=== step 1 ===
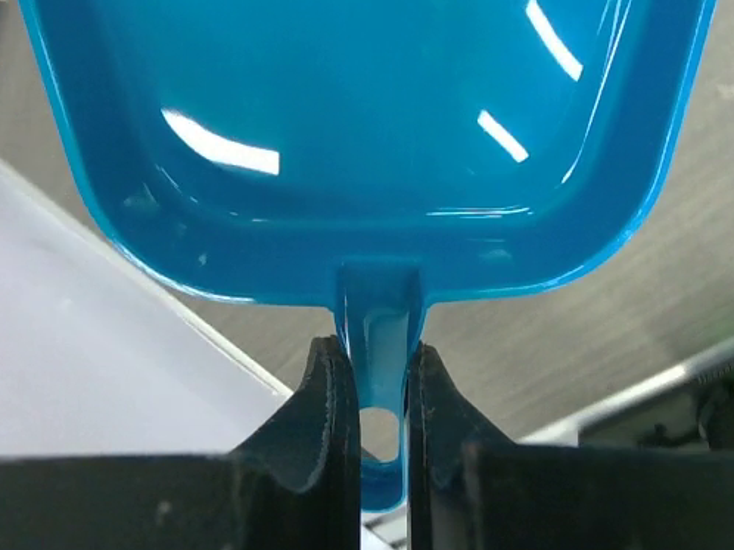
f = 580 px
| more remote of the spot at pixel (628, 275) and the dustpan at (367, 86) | The spot at pixel (628, 275). |
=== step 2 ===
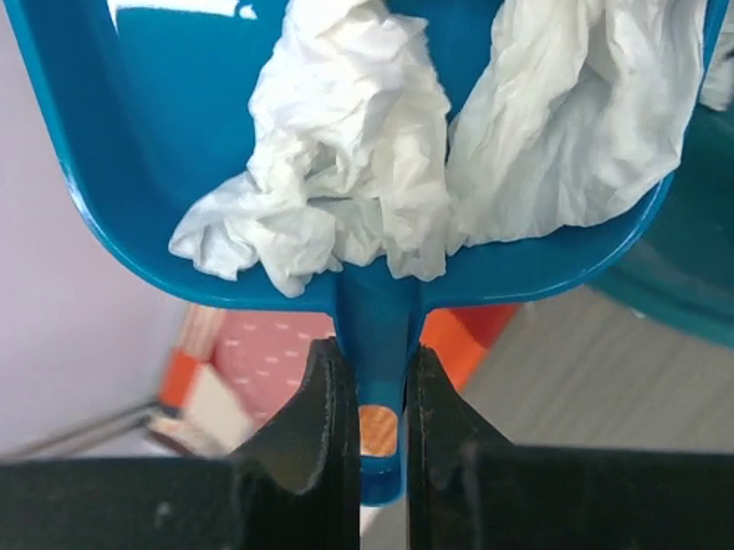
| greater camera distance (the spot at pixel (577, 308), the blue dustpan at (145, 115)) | The spot at pixel (577, 308). |
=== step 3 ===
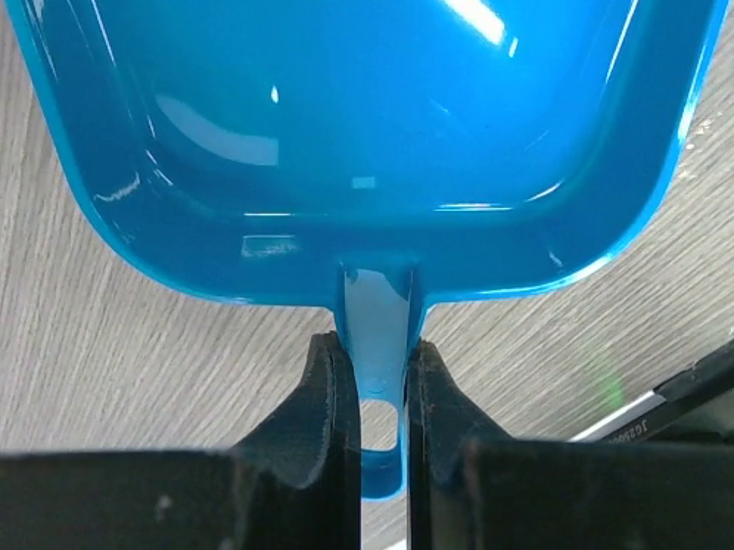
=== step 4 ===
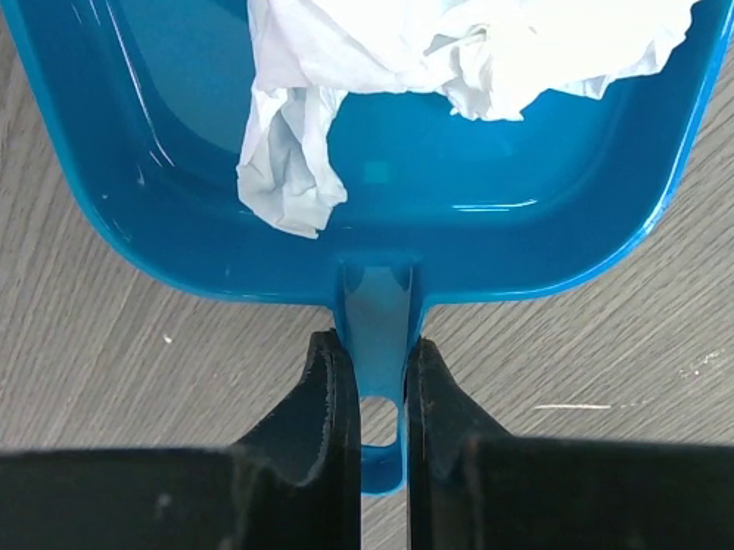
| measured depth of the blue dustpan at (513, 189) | 134 millimeters. |
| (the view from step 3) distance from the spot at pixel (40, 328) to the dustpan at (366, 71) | 159 millimeters. |
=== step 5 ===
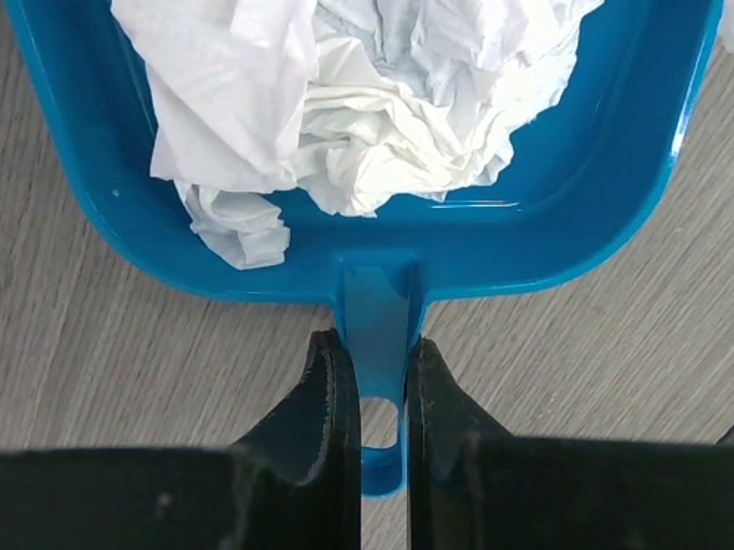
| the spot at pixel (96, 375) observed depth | 161 millimeters. |
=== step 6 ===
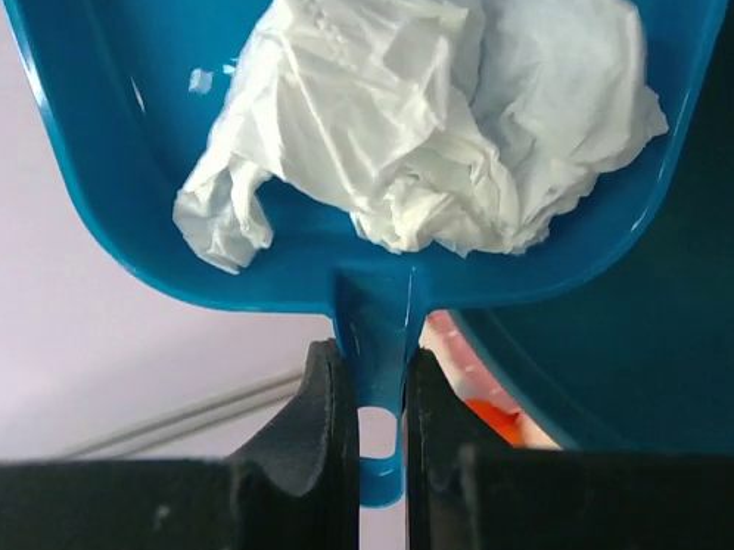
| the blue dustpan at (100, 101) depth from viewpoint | 112 millimeters. |
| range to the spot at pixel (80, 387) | 644 millimeters. |
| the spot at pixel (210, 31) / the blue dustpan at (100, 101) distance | 24 millimeters. |
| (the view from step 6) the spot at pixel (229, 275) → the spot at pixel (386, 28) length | 61 millimeters. |
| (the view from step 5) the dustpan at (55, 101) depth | 100 millimeters. |
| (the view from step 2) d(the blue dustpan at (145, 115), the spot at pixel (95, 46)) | 16 millimeters. |
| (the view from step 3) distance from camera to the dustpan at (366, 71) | 122 millimeters. |
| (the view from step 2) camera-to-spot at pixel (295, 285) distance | 122 millimeters. |
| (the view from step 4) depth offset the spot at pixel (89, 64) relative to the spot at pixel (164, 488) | 79 millimeters. |
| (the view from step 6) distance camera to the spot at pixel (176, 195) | 128 millimeters. |
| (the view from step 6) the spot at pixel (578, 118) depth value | 95 millimeters. |
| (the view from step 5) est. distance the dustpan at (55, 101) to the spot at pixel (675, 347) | 190 millimeters. |
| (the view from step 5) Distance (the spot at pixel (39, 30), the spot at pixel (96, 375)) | 96 millimeters. |
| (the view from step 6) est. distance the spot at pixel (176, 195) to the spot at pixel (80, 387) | 600 millimeters. |
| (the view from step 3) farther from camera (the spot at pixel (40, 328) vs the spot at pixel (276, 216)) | The spot at pixel (40, 328). |
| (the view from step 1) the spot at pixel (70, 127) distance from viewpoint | 108 millimeters. |
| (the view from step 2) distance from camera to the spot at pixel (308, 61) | 97 millimeters. |
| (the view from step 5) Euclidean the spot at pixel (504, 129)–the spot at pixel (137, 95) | 75 millimeters. |
